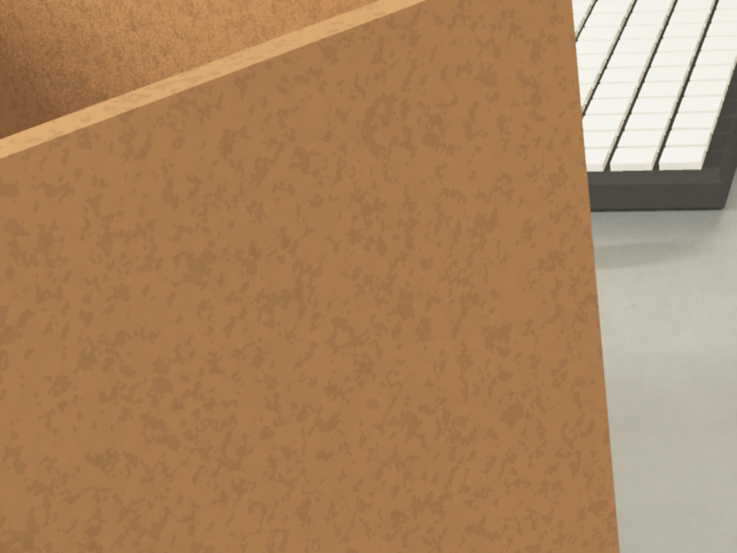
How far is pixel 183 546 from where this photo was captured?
0.526 meters

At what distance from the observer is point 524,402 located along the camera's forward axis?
1.912 feet

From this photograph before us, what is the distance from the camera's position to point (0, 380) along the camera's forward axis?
48.6 centimetres

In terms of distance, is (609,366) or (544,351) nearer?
(544,351)

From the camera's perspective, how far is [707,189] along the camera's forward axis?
985mm

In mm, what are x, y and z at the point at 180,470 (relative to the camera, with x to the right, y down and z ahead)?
(-38, 39, 520)

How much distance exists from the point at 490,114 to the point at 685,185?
0.442 meters

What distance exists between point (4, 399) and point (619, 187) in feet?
1.757

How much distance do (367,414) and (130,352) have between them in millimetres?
67

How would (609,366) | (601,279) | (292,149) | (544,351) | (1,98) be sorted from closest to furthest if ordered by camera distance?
1. (292,149)
2. (544,351)
3. (1,98)
4. (609,366)
5. (601,279)

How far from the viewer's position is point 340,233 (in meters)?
0.534

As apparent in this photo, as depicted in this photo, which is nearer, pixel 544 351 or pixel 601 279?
pixel 544 351

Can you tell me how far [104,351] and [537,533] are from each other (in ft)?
0.453

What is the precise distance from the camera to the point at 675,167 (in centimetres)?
99.5

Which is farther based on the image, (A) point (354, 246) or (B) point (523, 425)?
(B) point (523, 425)

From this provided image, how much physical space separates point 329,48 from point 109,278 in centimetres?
6.7

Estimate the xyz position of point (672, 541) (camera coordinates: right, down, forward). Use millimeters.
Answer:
(89, 78, 760)

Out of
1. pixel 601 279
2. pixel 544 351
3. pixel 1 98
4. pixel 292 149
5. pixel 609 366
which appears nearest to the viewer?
pixel 292 149

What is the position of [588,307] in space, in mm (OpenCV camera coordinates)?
(50, 7, 589)

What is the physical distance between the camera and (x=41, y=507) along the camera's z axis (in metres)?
0.499

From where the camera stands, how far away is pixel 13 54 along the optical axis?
0.738 metres

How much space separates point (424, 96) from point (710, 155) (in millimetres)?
480

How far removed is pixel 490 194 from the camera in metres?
0.560
